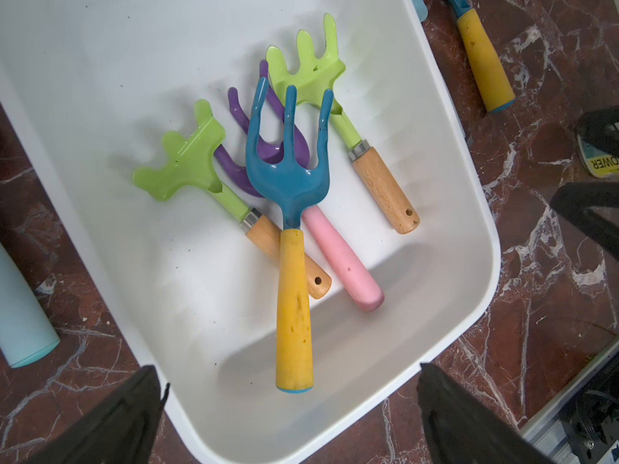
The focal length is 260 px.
Question: What's the depth of the yellow handle seen at 291,281 in this frame? In cm, please. No need to be exact.
Answer: approx. 18 cm

Question: What's the depth of the pink handle seen at 339,261 in this frame? In cm, please. No need to be exact.
Answer: approx. 22 cm

Question: What's the depth of the surface at 518,56 in this frame? In cm, please. No need to be exact.
Answer: approx. 33 cm

Question: What's the depth of the surface at 225,407 in this frame? In cm, please. No need to be exact.
Answer: approx. 17 cm

